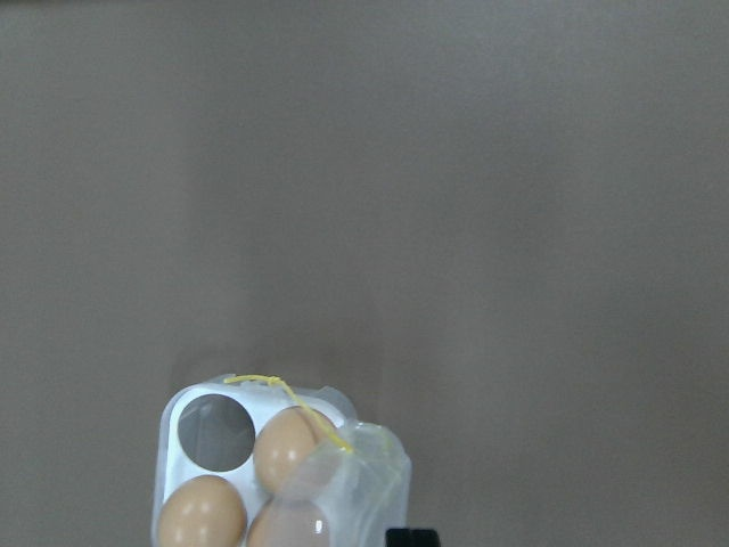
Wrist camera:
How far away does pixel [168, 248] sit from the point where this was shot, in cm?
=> about 31 centimetres
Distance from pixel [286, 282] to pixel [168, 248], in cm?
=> about 7 centimetres
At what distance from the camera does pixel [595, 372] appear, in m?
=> about 0.29 metres
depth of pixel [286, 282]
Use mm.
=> about 303 millimetres
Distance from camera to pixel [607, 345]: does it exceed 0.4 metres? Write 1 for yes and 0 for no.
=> 0
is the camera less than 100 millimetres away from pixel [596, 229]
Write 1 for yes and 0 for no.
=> 0
